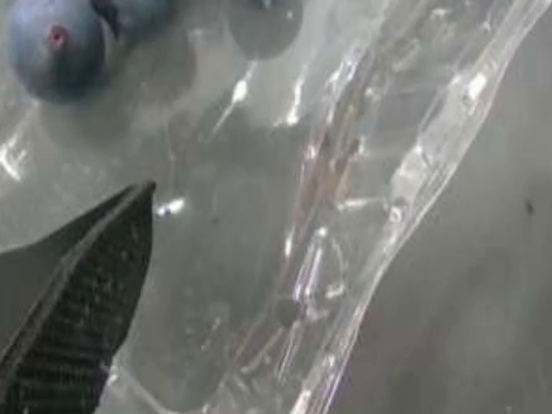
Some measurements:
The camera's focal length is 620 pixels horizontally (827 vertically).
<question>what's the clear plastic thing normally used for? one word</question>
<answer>Packaging</answer>
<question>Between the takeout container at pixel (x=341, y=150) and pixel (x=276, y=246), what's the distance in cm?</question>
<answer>2.4 centimetres</answer>
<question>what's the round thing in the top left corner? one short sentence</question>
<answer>It looks like a blueberry.</answer>
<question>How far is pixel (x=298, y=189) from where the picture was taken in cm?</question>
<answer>14.4 centimetres</answer>
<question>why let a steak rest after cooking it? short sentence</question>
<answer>Resting helps the meat hold on to its juices when you cut it.</answer>
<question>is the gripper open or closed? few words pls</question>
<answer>Can't tell, only one finger visible</answer>
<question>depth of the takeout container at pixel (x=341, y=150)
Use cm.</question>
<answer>14.8 centimetres</answer>
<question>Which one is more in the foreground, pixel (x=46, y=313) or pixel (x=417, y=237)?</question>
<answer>pixel (x=46, y=313)</answer>
